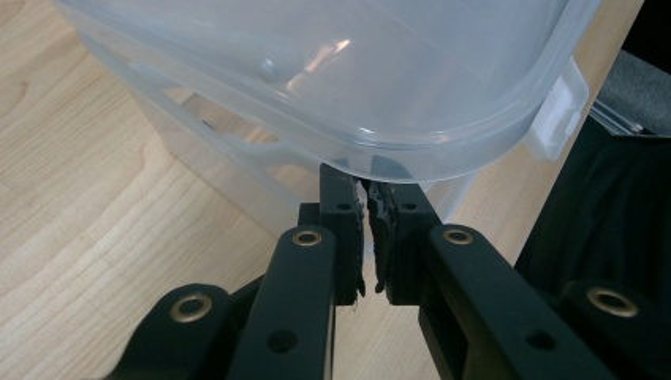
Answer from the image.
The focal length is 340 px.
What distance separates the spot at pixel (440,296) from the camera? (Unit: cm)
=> roughly 7.7 centimetres
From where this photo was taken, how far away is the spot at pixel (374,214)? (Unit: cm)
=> roughly 10.1 centimetres
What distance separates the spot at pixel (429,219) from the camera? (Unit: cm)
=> roughly 8.5 centimetres
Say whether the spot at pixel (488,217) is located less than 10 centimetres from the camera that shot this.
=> nope
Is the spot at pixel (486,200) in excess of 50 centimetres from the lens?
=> nope
